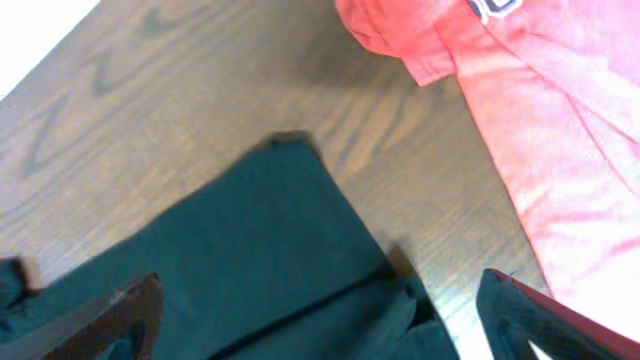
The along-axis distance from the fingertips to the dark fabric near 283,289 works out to 16 centimetres.
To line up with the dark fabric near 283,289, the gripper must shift left.
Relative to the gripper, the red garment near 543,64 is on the right.
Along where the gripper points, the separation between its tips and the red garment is 20 centimetres.
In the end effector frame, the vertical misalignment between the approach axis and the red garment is 5 centimetres up.
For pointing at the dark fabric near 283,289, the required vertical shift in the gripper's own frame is down.
